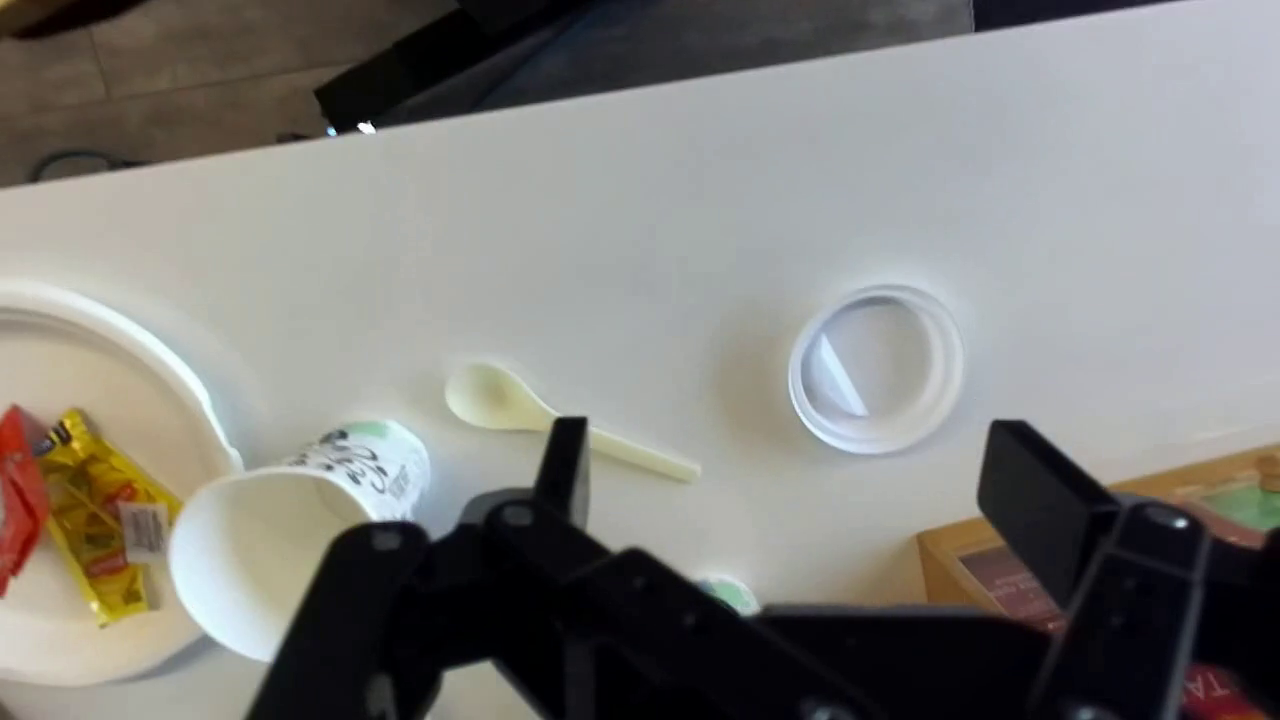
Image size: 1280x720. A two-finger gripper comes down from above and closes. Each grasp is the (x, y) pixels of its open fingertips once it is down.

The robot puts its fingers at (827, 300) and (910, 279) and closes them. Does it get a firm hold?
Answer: No

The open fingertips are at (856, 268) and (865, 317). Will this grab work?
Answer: Yes

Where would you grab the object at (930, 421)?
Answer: [[851, 271], [851, 320]]

